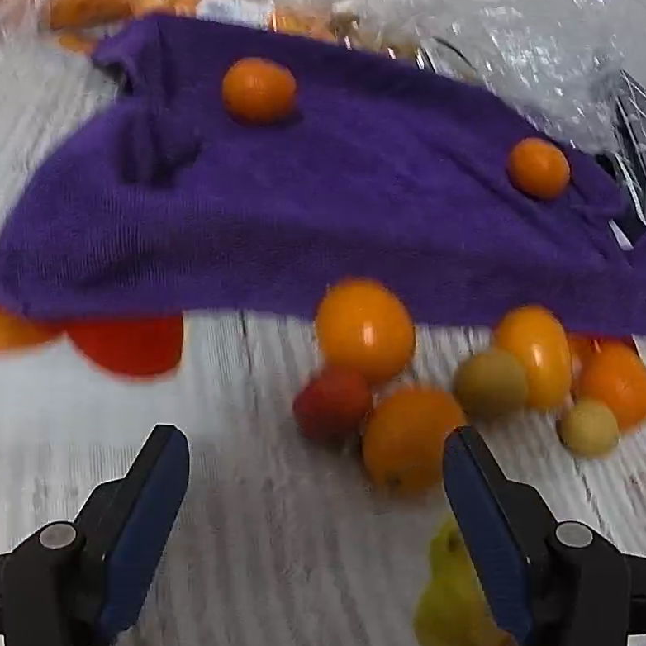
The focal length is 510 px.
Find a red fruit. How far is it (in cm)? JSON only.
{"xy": [332, 408], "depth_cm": 14.3}
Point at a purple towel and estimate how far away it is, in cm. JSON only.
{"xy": [171, 206], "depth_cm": 15.0}
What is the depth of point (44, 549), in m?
0.066
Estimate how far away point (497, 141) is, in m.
0.361
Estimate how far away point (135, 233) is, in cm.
14.9
